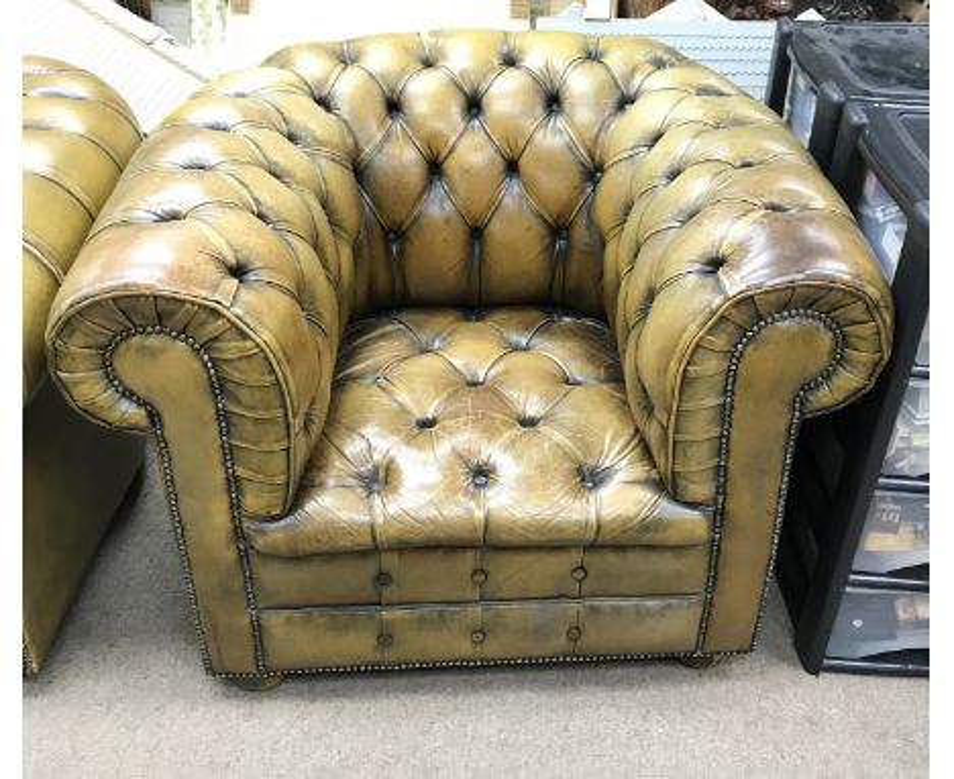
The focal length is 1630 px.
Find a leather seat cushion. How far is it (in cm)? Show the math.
Location: (478, 443)
Opposite edges: (319, 443), (641, 439)
Size in the image = sqrt((641 - 319)^2 + (443 - 439)^2) = 322 px
Actual size ≈ 41.9 cm
Distance = focal length * actual size / size in the image = 1630 * 41.9 / 322 = 212.1 cm
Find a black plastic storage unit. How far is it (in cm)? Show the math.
Location: (871, 439)
Opposite edges: (851, 667), (899, 109)
Size in the image = sqrt((899 - 851)^2 + (667 - 109)^2) = 560 px
Actual size ≈ 74.6 cm
Distance = focal length * actual size / size in the image = 1630 * 74.6 / 560 = 217.1 cm
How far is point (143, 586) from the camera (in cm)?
243.3
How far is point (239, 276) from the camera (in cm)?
198.3
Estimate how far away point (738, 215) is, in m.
2.015
